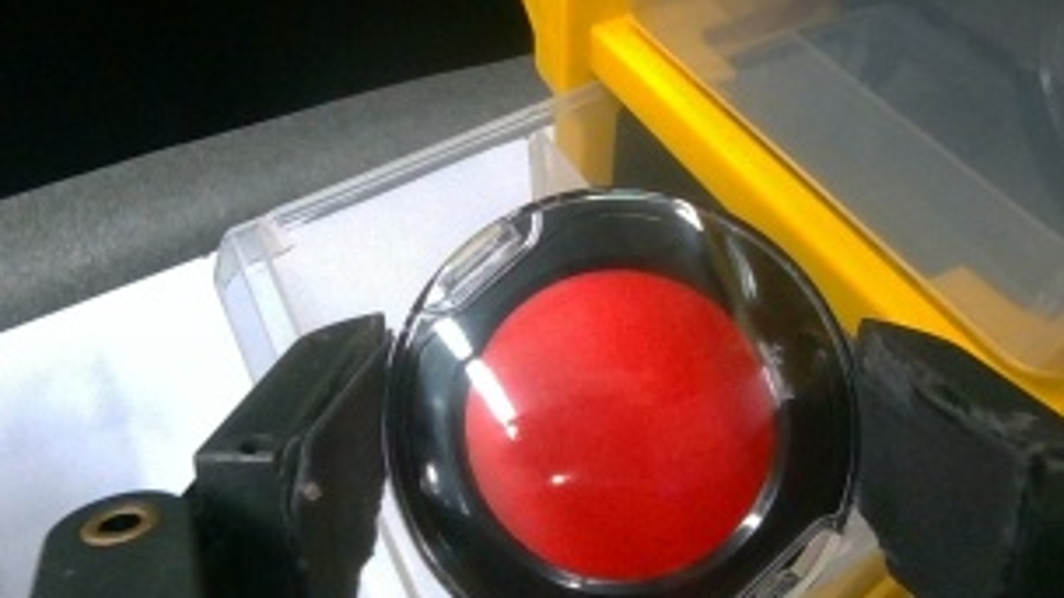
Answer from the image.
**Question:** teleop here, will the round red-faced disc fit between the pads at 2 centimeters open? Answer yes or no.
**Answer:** no

